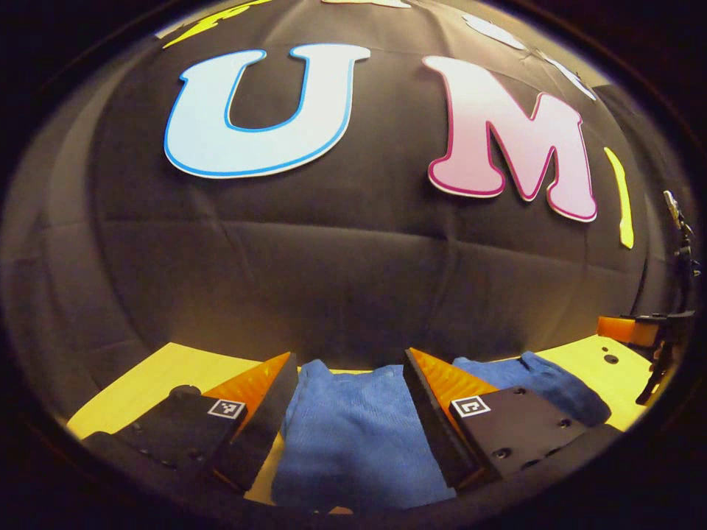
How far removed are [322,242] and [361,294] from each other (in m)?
0.093

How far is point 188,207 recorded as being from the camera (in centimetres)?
27.2

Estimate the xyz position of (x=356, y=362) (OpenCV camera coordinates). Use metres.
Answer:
(0.005, 0.178, 0.350)

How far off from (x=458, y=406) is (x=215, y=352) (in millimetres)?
431

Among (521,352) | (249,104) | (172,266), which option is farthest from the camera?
(521,352)

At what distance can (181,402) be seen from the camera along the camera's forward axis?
0.206 ft

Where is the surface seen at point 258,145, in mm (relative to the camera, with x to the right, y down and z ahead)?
(-120, -175, 248)

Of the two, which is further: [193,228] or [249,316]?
[249,316]

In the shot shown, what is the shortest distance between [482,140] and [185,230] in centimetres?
45.3

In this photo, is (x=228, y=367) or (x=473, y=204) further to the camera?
(x=228, y=367)

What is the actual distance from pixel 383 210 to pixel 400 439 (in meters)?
0.319

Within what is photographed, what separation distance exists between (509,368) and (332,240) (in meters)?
0.411

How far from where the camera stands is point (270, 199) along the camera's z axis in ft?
0.901

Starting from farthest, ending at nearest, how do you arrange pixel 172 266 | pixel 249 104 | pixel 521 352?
pixel 521 352
pixel 172 266
pixel 249 104

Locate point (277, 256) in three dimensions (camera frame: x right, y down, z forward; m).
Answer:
(-0.100, -0.013, 0.296)

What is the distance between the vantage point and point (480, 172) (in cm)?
26.4

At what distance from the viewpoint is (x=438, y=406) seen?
8.0 centimetres

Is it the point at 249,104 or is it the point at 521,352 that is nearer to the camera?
the point at 249,104

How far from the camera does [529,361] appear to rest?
13.05 inches

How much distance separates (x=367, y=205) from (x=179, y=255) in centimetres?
29.5

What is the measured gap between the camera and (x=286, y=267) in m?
0.301

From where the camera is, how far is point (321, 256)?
29.7 centimetres

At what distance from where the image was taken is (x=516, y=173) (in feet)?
0.852
